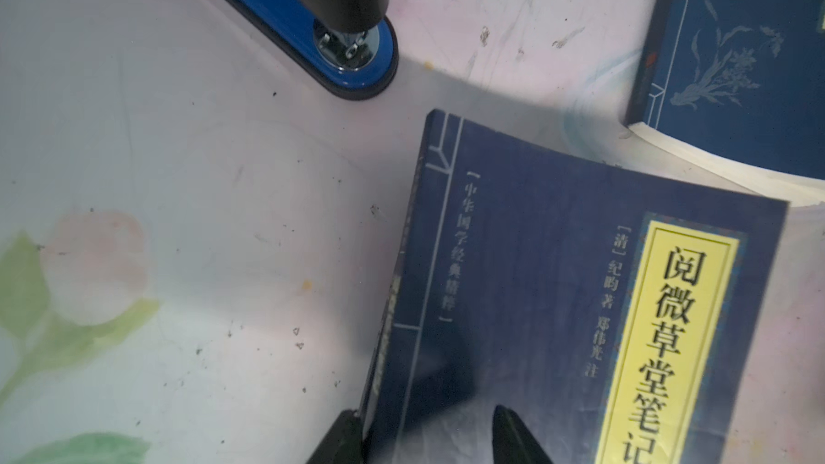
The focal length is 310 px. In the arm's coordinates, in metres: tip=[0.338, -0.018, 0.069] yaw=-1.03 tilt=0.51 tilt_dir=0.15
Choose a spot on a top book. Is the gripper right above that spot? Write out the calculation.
Top book: at (545, 288)
Where the gripper would land: (427, 412)
Error right in the image ≈ 0.037 m
Error up in the image ≈ 0.035 m
Image right, in the arm's axes = (cos(yaw), sin(yaw)) = (cos(-1.03), sin(-1.03)) = (0.515, -0.857)
Image up, in the arm's axes = (-sin(yaw), cos(yaw)) = (0.857, 0.515)
Move = error right × image right + error up × image up = 0.037 × (0.515, -0.857) + 0.035 × (0.857, 0.515) = (0.049, -0.014) m
Target = tip + move = (0.338, -0.018) + (0.049, -0.014) = (0.387, -0.032) m
Length of the move = √(0.049² + (-0.014)²) = 0.051 m
Lined up (within 0.02 m)? 0.051 ≥ 0.02, so no
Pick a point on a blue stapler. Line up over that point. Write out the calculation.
Blue stapler: at (350, 58)
Where the gripper would land: (427, 412)
Error right in the image ≈ -0.024 m
Error up in the image ≈ 0.124 m
Image right, in the arm's axes = (cos(yaw), sin(yaw)) = (cos(-1.03), sin(-1.03)) = (0.515, -0.857)
Image up, in the arm's axes = (-sin(yaw), cos(yaw)) = (0.857, 0.515)
Move = error right × image right + error up × image up = -0.024 × (0.515, -0.857) + 0.124 × (0.857, 0.515) = (0.094, 0.084) m
Target = tip + move = (0.338, -0.018) + (0.094, 0.084) = (0.432, 0.066) m
Length of the move = √(0.094² + 0.084²) = 0.126 m
Lined up to begin with (within 0.02 m)? 0.126 ≥ 0.02, so no
